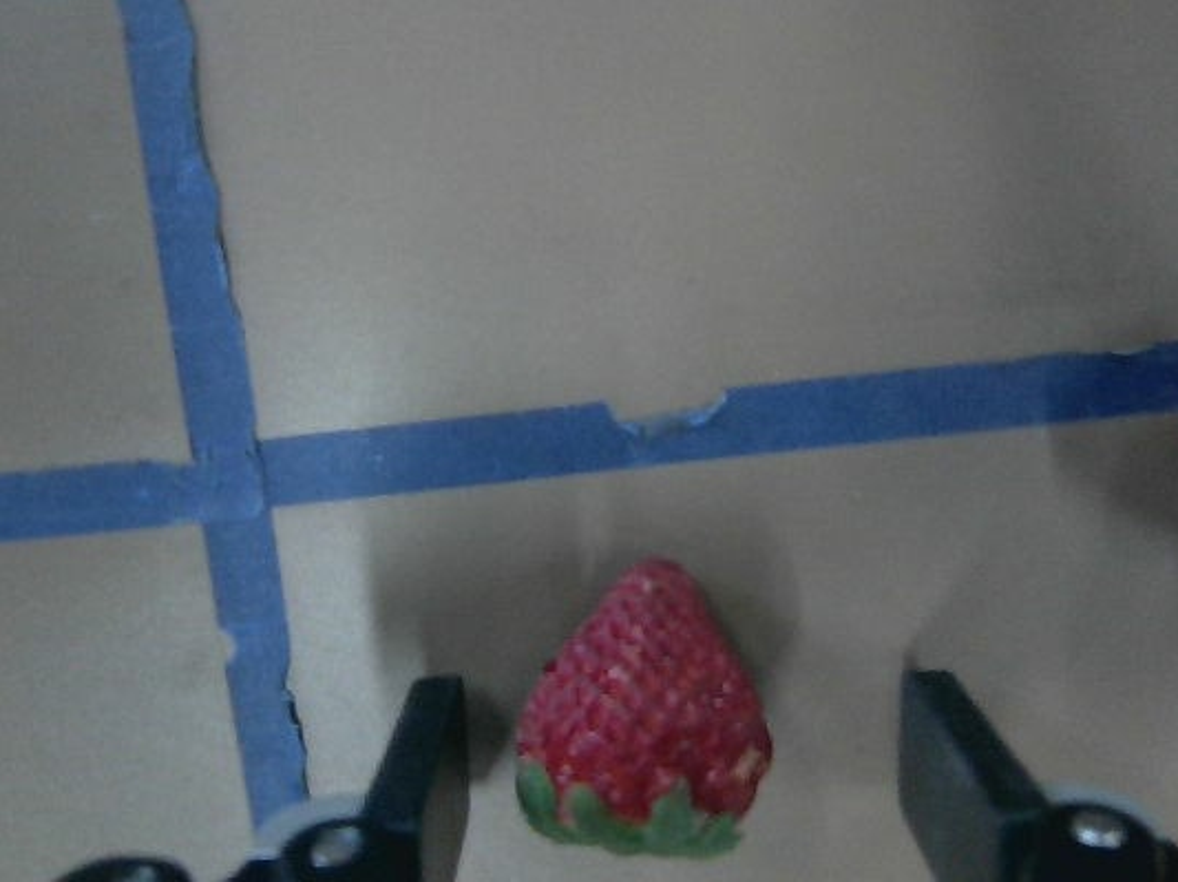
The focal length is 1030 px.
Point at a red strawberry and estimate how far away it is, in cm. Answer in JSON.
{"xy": [646, 739], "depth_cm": 12.3}
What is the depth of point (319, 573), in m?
0.147
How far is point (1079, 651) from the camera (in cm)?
14.8
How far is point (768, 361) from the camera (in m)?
0.143
